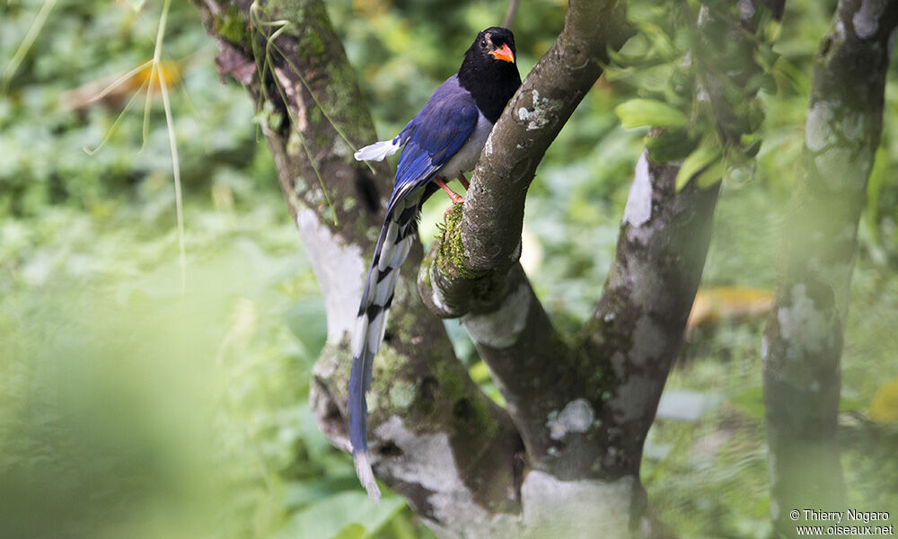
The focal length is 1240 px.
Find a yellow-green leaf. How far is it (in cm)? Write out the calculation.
Location: (649, 114)
Edge pixels: (614, 110), (687, 119)
Span in pixels = √((687 - 614)² + (119 - 110)²) = 74 px
Real span ≈ 8.0 cm
Distance = focal length × real span / span in pixels = 1240 × 8.0 / 74 = 134.1 cm
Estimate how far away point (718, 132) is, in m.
1.348
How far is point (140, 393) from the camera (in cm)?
113.7
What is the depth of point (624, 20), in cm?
131.7
